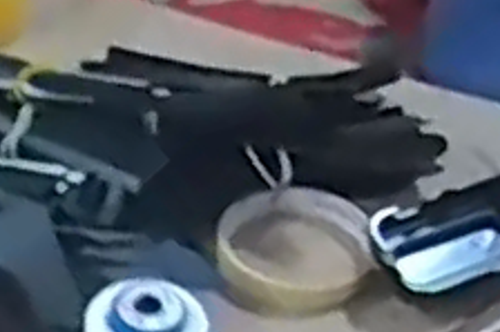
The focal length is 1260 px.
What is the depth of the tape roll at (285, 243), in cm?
68.1
